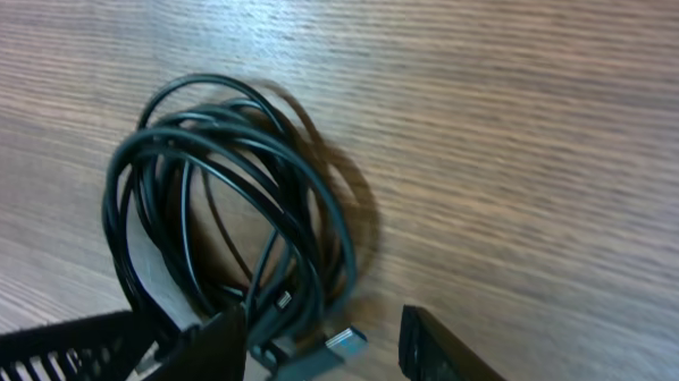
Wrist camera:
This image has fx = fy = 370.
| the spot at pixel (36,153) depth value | 0.204 metres |
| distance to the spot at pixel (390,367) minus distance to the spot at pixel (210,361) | 0.093 metres |
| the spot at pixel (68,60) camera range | 0.177 metres |
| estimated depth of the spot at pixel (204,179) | 0.166 metres |
